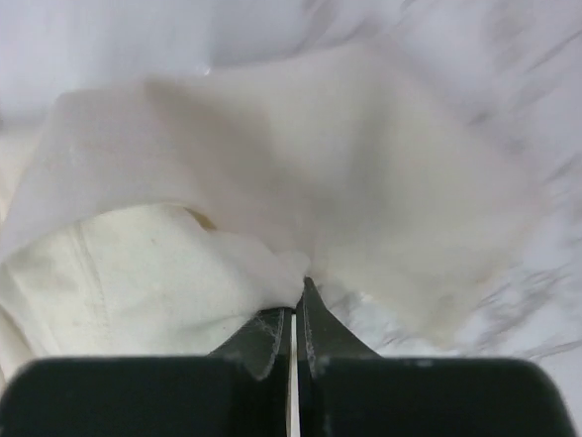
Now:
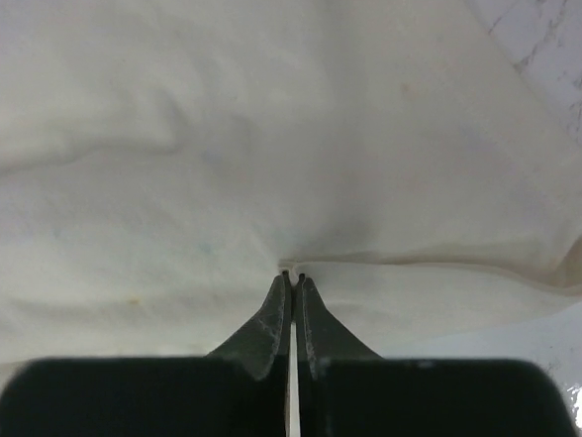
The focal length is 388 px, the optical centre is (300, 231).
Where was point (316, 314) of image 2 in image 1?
on the gripper
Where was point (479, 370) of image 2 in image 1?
on the gripper
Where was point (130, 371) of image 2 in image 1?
on the gripper
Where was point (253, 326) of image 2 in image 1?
on the gripper
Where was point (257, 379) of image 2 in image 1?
on the gripper
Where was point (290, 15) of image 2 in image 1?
out of view
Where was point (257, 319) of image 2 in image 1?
on the gripper
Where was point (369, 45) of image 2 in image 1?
out of view
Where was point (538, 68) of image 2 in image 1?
out of view
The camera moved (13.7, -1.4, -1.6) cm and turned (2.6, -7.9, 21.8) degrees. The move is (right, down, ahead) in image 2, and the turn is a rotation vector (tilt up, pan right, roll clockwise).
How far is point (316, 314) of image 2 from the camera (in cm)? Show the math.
Same point in image 1: it moves with the camera, so can't triangulate
Depth by eye ≈ 10.3 cm
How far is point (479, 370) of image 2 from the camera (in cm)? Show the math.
Same point in image 1: it moves with the camera, so can't triangulate
Depth by eye ≈ 3.3 cm
